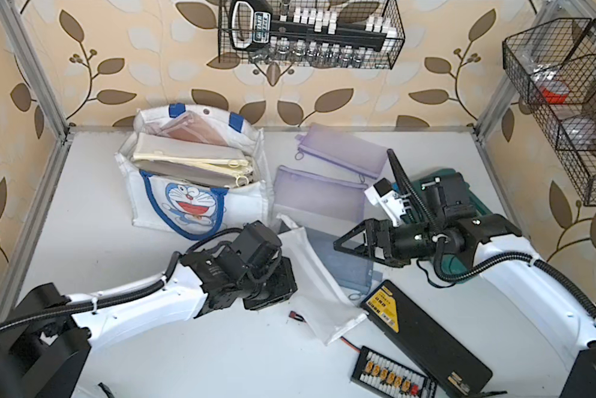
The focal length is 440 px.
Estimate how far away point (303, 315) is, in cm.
80.3
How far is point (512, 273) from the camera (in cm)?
54.0
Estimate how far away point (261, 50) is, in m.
0.90
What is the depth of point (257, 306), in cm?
76.1
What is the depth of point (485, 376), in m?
0.81
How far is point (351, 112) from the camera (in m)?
1.22
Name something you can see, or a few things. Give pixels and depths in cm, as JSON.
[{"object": "black charger board", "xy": [413, 389], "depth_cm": 79.4}]
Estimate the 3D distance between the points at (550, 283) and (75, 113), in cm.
114.1
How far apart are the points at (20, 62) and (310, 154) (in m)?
0.76
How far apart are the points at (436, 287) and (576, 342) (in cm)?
24.7
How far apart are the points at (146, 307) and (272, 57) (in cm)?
57.7
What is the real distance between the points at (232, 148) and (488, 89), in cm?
72.1
